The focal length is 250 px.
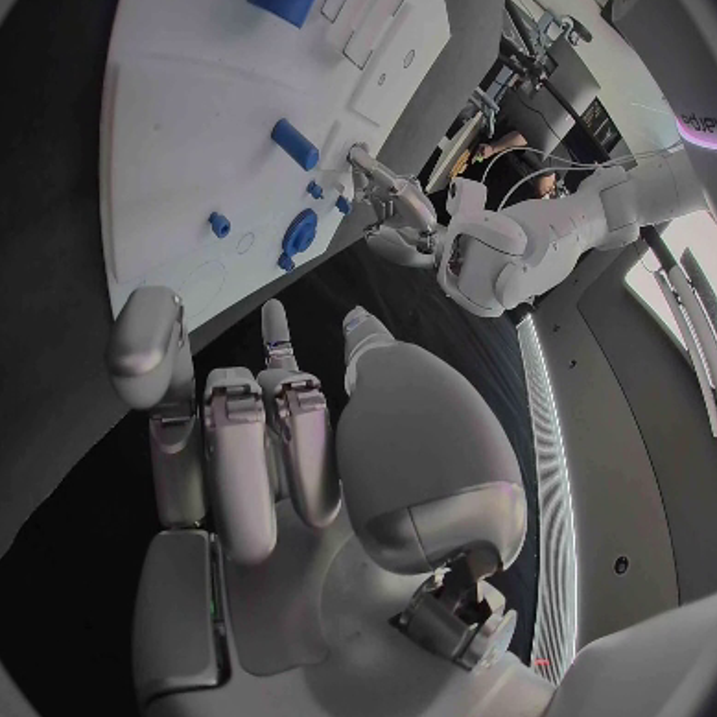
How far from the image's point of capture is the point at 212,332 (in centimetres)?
29.7

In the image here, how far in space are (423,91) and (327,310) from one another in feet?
2.290

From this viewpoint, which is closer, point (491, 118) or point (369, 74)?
point (369, 74)

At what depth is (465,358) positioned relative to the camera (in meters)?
1.532

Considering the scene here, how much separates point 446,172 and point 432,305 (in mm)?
891

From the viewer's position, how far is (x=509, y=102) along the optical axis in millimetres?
1102

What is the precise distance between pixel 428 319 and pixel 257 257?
4.194ft

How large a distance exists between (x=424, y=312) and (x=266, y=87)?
55.21 inches

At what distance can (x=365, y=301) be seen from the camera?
3.604ft

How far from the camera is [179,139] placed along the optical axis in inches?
3.52

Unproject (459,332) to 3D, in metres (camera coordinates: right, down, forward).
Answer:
(0.704, -0.138, 1.643)

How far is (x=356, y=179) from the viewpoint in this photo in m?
0.304

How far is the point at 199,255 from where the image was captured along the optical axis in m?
0.182

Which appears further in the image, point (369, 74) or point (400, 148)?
point (400, 148)

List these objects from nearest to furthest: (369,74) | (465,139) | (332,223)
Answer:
(369,74), (332,223), (465,139)

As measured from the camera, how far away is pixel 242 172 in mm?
149

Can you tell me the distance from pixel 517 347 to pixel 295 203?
9.599ft

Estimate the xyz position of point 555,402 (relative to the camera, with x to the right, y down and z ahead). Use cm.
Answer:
(163.8, 30.8, 169.2)

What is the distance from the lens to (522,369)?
2.301 m

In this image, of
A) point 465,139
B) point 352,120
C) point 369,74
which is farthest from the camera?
point 465,139

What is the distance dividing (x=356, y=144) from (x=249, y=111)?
0.193 m

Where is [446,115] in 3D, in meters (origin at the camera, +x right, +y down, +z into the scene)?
(0.242, -0.509, 0.510)

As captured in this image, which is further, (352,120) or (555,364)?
(555,364)
